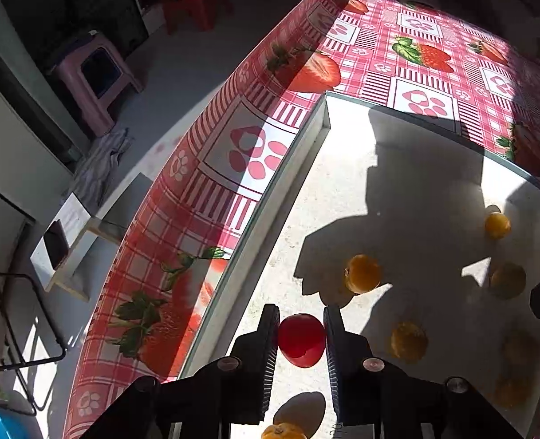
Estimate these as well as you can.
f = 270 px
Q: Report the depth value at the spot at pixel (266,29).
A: 1.38 m.
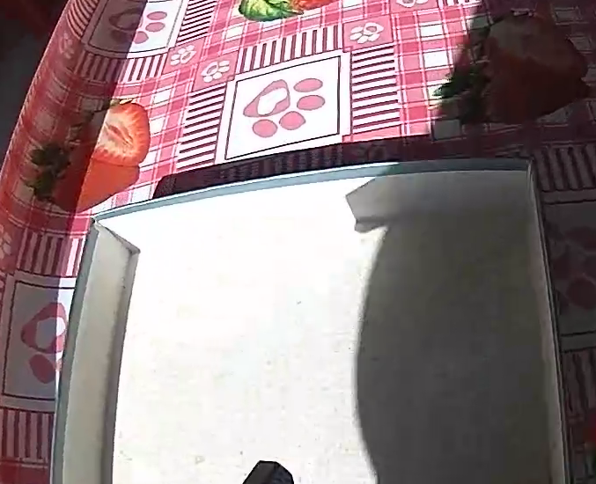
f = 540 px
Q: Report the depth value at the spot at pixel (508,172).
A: 0.20 m.
